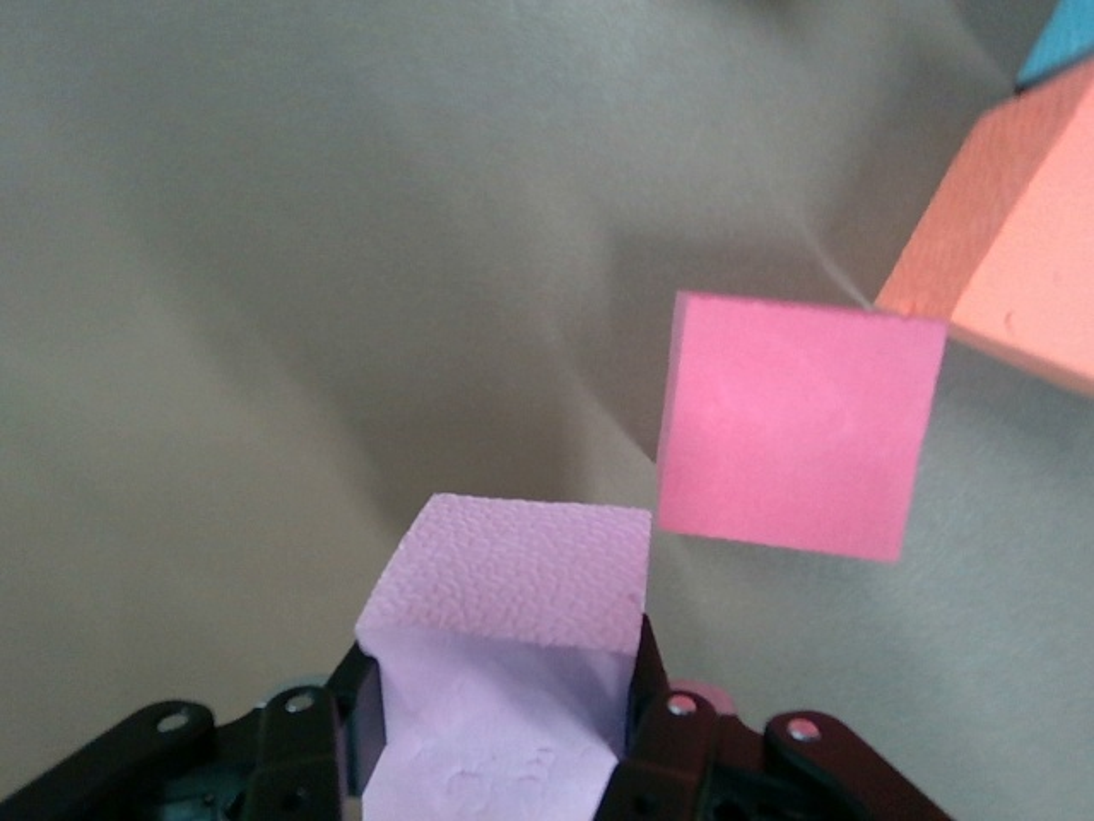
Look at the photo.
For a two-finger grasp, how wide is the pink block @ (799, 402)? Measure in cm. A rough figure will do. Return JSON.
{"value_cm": 6}
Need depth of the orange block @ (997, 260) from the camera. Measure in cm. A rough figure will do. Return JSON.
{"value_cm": 15}
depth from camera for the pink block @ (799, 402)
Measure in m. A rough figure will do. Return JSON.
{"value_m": 0.16}
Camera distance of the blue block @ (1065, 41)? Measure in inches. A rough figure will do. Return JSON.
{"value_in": 7}
